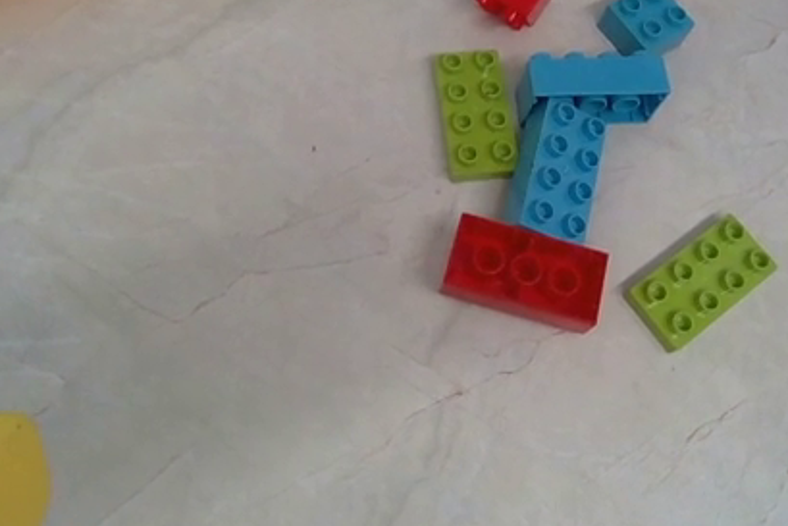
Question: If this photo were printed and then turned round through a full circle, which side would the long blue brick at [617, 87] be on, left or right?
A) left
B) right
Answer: B

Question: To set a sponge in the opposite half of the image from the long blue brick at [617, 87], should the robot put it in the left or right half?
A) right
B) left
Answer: B

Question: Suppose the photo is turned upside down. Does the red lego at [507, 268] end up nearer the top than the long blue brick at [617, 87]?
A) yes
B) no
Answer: A

